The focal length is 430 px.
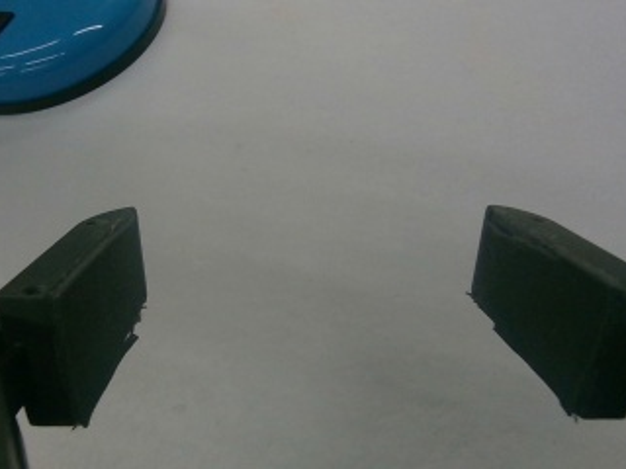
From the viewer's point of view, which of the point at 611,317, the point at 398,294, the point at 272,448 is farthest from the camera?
the point at 398,294

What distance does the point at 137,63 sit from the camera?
0.223 m

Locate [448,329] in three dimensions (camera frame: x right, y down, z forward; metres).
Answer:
(0.045, 0.032, 0.147)

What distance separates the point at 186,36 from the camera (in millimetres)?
231

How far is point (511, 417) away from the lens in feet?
0.438

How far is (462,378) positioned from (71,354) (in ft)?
0.384

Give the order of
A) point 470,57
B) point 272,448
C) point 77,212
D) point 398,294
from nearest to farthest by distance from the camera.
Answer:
point 272,448, point 398,294, point 77,212, point 470,57

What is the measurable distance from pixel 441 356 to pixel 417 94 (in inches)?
4.70

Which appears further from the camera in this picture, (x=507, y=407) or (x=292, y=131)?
(x=292, y=131)

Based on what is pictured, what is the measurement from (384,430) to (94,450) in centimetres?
9.3

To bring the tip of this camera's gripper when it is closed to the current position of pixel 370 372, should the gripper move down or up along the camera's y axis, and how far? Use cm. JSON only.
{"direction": "down", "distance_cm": 3.9}

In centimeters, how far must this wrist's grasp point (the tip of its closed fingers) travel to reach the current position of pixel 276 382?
5.2

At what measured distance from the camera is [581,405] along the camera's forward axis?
0.243ft

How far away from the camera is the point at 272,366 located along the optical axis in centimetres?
14.3

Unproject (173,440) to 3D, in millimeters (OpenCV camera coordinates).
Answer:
(-45, 66, 132)

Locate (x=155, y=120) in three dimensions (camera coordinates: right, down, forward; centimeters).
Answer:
(-7.7, -5.6, 20.1)

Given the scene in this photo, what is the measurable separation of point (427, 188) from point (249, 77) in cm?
10.5

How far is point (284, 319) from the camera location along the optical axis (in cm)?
15.1

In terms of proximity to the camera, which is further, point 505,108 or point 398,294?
point 505,108

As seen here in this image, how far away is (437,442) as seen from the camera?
130 millimetres

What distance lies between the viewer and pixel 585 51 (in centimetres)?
20.8

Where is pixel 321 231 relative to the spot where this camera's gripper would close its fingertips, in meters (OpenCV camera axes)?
(0.003, -0.008, 0.055)

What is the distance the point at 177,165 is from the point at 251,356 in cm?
9.4

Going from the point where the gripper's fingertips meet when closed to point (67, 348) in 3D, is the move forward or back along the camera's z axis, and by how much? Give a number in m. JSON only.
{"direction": "back", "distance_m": 0.048}

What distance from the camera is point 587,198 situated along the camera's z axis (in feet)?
0.557

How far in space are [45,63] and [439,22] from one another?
0.200 metres

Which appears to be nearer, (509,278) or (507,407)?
(509,278)
